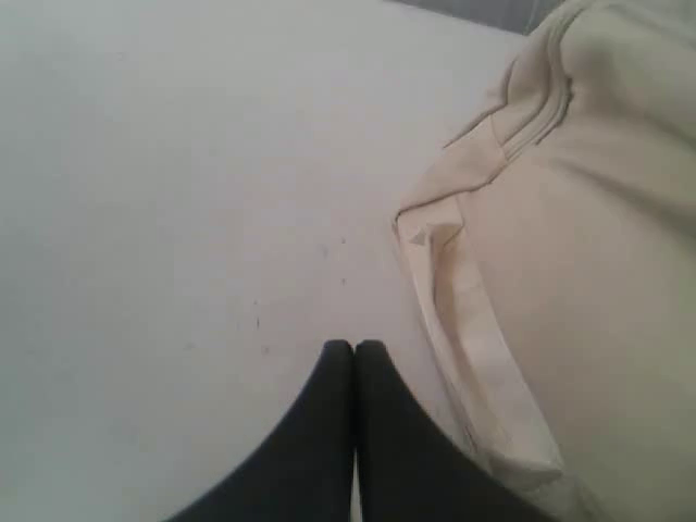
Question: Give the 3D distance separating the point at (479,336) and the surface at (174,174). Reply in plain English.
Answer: ~21.5 centimeters

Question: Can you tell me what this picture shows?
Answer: A piece of cream or beige fabric with stitched, folded edges lies on a pale, flat surface, with a dark gripper poking in from the bottom.

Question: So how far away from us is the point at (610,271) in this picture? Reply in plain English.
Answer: It's 23.4 centimeters away.

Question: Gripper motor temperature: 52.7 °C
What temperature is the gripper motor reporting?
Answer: The gripper motor is reporting 52.7 °C.

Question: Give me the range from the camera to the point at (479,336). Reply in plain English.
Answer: Approximately 26.3 centimeters.

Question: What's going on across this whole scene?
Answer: A pale, smooth surface with a few small dark specks fills the left and middle of the view. Beige cloth with a thick seam and a folded border covers much of the right side. The dark, pointed tips of a gripper sit together at the bottom.

